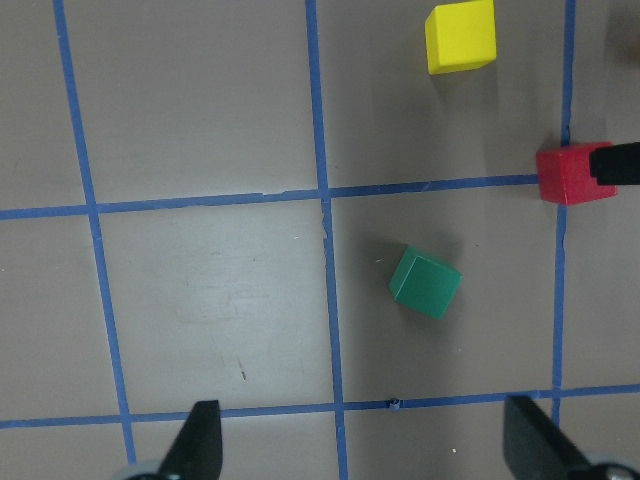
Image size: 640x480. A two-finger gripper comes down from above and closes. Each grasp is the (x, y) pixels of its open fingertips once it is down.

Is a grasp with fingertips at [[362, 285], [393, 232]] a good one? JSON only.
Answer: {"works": false, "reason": "misses"}

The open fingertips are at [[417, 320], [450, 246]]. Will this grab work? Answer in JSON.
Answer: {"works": true}

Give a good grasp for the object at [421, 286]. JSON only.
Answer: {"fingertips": [[401, 305], [444, 252]]}

